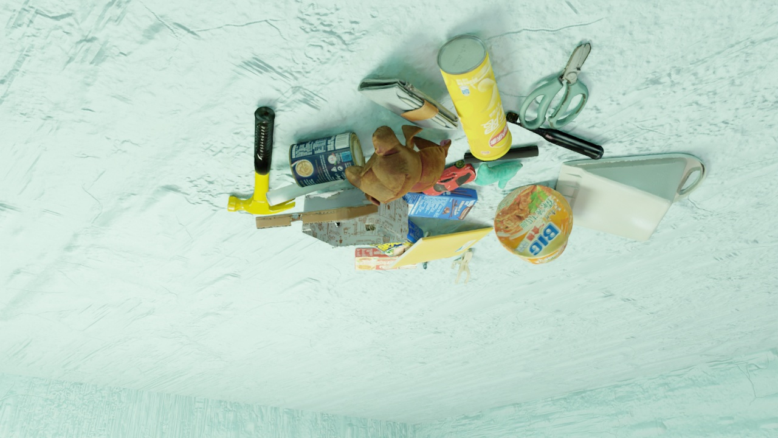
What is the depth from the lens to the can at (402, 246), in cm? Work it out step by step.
Edge pixels: (383, 253), (418, 226)
Actual size across the view ≈ 9.7 cm
Size in pixels = √((418 - 383)² + (253 - 226)²) = 44 px
Focal length ≈ 560 px
Depth = focal length · actual size / size in pixels = 560 · 9.7 / 44 = 123.5 cm
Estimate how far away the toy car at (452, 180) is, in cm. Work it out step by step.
Edge pixels: (422, 192), (474, 168)
Actual size across the view ≈ 10.6 cm
Size in pixels = √((474 - 422)² + (192 - 168)²) = 57 px
Depth = focal length · actual size / size in pixels = 560 · 10.6 / 57 = 104.1 cm
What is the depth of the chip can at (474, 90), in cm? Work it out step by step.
Edge pixels: (454, 37), (498, 159)
Actual size across the view ≈ 19.3 cm
Size in pixels = √((498 - 454)² + (159 - 37)²) = 130 px
Depth = focal length · actual size / size in pixels = 560 · 19.3 / 130 = 83.1 cm
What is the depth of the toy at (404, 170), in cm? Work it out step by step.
Edge pixels: (345, 169), (444, 168)
Actual size across the view ≈ 16.0 cm
Size in pixels = √((444 - 345)² + (169 - 168)²) = 99 px
Depth = focal length · actual size / size in pixels = 560 · 16.0 / 99 = 90.5 cm
